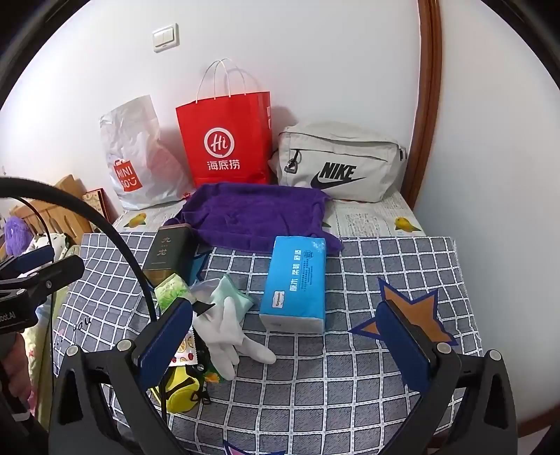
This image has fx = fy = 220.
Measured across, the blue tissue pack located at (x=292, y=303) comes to 0.086m.
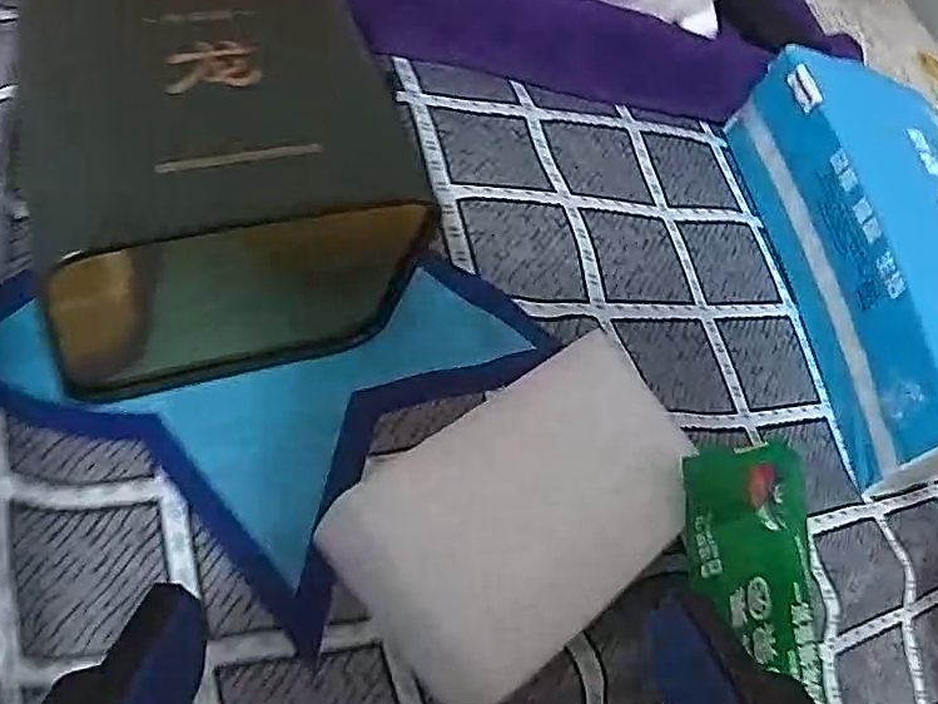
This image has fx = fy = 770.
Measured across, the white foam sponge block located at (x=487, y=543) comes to 0.049m.
